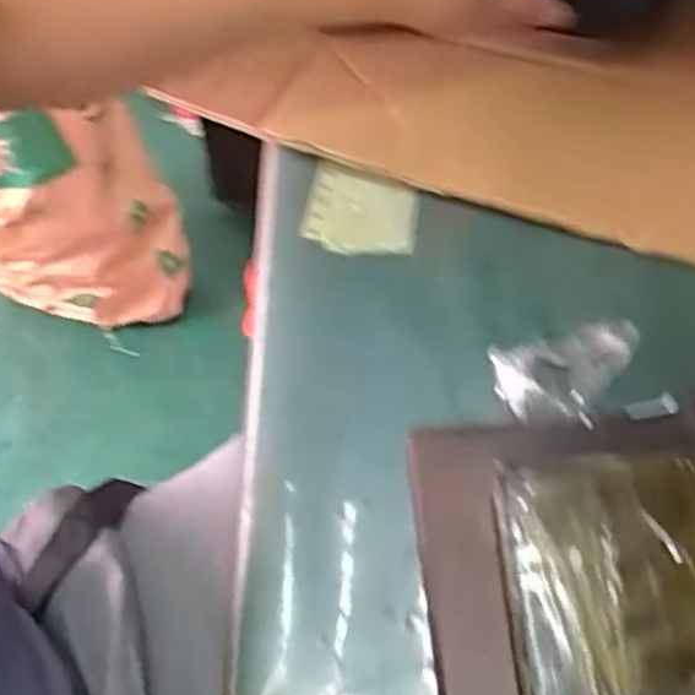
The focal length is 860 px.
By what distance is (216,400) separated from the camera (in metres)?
1.362

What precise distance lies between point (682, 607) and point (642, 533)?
32 millimetres

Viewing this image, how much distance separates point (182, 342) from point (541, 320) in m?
1.022

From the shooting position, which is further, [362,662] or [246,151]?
[246,151]

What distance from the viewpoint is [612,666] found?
0.334 m

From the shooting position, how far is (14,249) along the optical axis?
1.226m

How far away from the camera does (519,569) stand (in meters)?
0.354

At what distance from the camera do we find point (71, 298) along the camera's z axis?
1311 mm

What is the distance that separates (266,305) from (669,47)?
0.325 m

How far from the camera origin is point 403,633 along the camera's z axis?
375 mm

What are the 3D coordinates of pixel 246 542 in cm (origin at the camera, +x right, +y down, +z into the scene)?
(-4.6, 9.0, 40.2)

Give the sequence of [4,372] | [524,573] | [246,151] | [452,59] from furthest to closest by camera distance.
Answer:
[246,151]
[4,372]
[452,59]
[524,573]

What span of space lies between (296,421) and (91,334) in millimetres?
1046

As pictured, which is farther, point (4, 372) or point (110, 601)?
point (4, 372)

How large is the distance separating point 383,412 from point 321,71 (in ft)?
0.875

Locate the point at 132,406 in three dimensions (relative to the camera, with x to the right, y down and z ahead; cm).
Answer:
(-33.3, 9.1, 135.0)

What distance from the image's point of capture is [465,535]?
0.424 meters

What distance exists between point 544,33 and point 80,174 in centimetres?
77.4

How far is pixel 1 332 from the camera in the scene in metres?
1.380

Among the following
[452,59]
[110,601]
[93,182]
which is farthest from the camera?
[93,182]

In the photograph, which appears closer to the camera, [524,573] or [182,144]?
[524,573]

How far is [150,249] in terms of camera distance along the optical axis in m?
1.295

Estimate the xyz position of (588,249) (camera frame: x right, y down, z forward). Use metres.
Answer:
(0.141, -0.057, 0.498)
